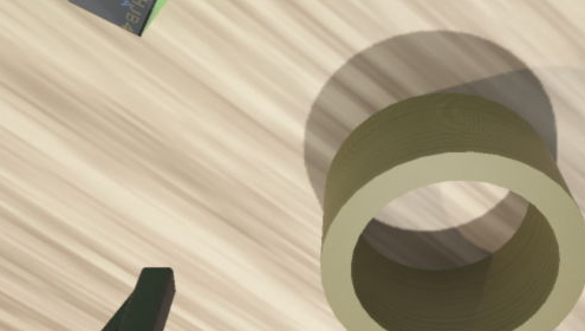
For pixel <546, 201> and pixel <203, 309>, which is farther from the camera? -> pixel <203, 309>
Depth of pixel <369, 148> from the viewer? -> 26.7 centimetres
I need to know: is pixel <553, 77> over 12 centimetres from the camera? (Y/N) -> Y
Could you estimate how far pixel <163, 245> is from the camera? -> 32.7 centimetres
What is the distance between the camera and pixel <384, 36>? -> 27.1 centimetres
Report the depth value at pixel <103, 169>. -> 30.9 centimetres
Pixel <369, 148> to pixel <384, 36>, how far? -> 4.3 centimetres
